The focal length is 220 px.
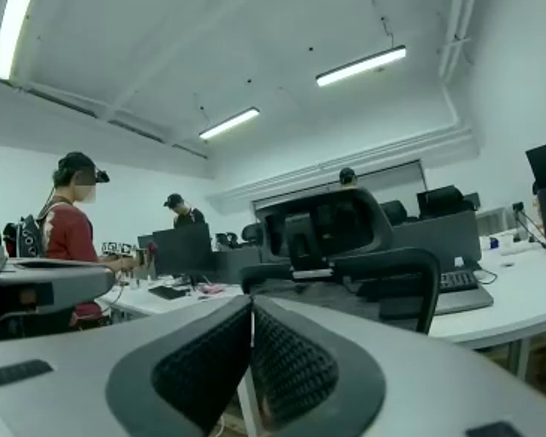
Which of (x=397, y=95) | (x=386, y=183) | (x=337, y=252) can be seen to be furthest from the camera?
(x=386, y=183)

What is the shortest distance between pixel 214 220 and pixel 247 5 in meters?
4.24

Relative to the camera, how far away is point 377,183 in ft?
13.06

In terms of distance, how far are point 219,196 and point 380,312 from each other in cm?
476.0

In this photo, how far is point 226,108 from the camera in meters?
3.81

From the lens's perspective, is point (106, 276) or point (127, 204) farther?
point (127, 204)

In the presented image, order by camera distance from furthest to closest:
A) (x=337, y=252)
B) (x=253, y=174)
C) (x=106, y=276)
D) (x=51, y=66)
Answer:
(x=253, y=174)
(x=51, y=66)
(x=337, y=252)
(x=106, y=276)

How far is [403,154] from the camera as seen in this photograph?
3.44m

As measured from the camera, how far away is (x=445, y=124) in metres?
2.90

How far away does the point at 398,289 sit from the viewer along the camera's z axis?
465 mm

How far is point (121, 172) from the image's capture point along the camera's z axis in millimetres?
3415

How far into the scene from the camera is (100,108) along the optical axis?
9.890 ft

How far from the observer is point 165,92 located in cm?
303.6

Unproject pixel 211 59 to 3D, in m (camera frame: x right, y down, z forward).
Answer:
(-0.827, -2.193, 2.573)

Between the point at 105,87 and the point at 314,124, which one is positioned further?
the point at 314,124

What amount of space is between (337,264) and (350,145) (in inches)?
147.76

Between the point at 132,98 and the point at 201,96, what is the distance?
1.18m

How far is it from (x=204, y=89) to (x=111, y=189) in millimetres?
2305

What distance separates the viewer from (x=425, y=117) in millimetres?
3130

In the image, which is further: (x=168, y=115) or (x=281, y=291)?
(x=168, y=115)

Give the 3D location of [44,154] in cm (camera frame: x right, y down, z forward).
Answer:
(-337.7, -81.5, 229.8)

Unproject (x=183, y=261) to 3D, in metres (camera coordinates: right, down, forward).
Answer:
(-0.675, 0.338, 1.650)

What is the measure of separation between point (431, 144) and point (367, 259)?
3848 millimetres
